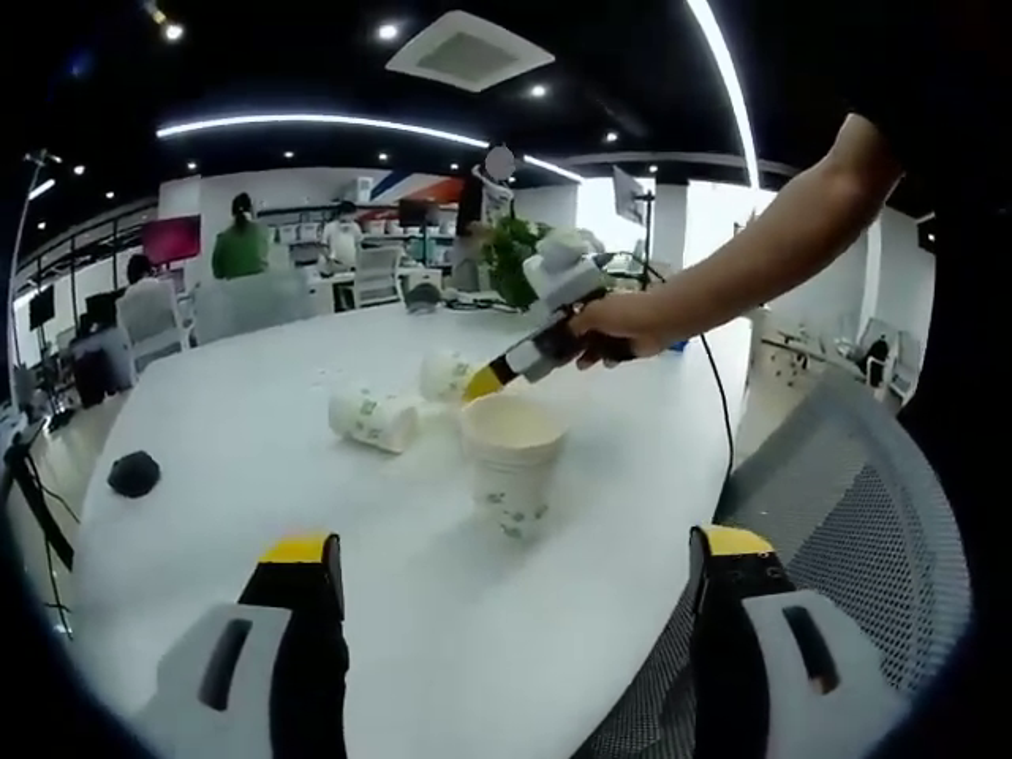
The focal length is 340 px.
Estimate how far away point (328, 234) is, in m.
3.266
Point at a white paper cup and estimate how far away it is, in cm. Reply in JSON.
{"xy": [448, 372], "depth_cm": 37.4}
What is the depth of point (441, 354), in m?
0.384
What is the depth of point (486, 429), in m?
0.239
